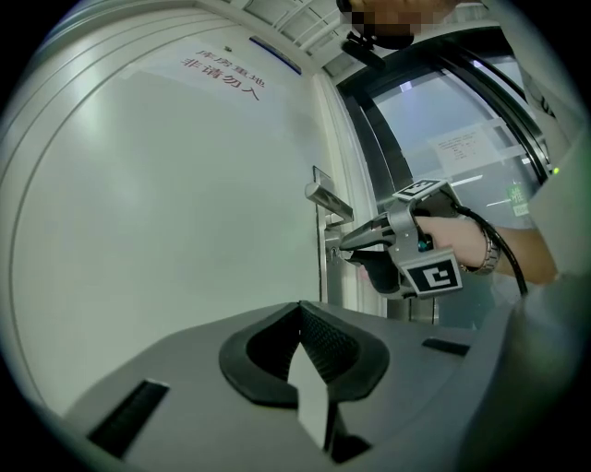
depth reading for the surface at [368, 259] = 20 cm
the door at [167, 213]/the surface at [199, 188] farther from lens = The surface at [199, 188]
lens-to-surface at [169, 269] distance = 10 cm
the surface at [232, 312] distance to camera = 14 cm
range to the surface at [232, 239] = 16 cm
